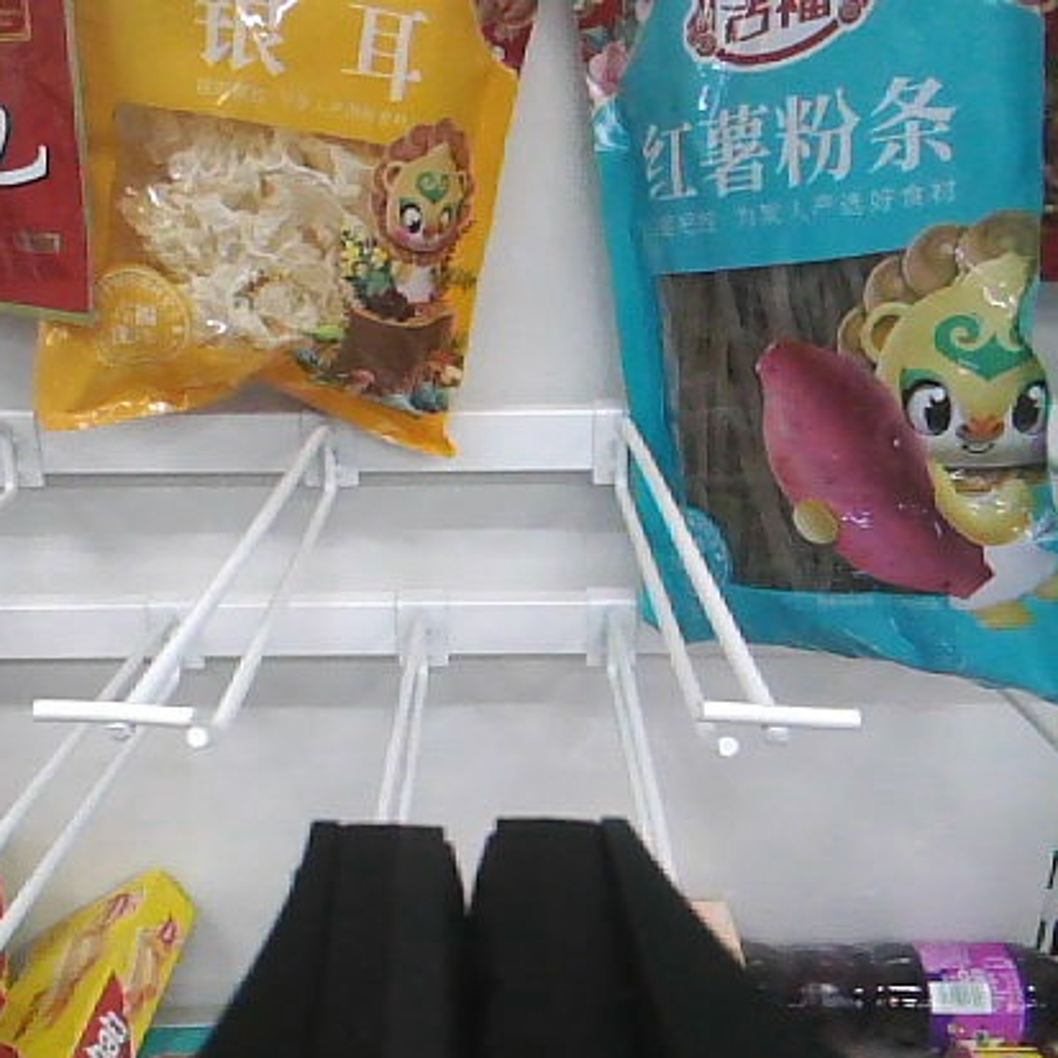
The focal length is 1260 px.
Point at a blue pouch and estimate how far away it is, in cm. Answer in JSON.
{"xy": [826, 165], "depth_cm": 46.8}
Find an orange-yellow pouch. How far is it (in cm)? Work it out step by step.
Location: (295, 154)
Edges: (97, 202), (488, 228)
Size in the image = √((488 − 97)² + (228 − 202)²) = 392 px
Real size ≈ 16.2 cm
Depth = focal length × real size ÷ size in the image = 1260 × 16.2 ÷ 392 = 52.1 cm
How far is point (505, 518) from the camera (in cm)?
63.1
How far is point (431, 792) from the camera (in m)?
0.697
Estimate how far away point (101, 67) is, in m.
0.472
